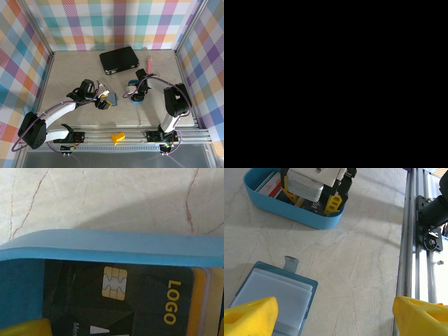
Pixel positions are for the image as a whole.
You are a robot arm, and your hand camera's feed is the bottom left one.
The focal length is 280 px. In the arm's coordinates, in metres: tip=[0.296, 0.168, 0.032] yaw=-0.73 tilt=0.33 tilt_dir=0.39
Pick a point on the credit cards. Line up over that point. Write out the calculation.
Credit cards: pixel (141, 320)
Where the gripper would land: (136, 334)
Gap right in the image ≈ 0.002 m
Gap up in the image ≈ 0.005 m
Image right, in the arm's axes = (cos(yaw), sin(yaw)) = (cos(-0.73), sin(-0.73)) = (0.745, -0.667)
Image up, in the arm's axes = (-sin(yaw), cos(yaw)) = (0.667, 0.745)
Move = gap right × image right + gap up × image up = 0.002 × (0.745, -0.667) + 0.005 × (0.667, 0.745) = (0.005, 0.002) m
New position = tip + move = (0.296, 0.168) + (0.005, 0.002) = (0.301, 0.170) m
Length of the move = √(0.005² + 0.002²) = 0.005 m
Lined up before moving (within 0.02 m)? 0.005 < 0.02, so yes
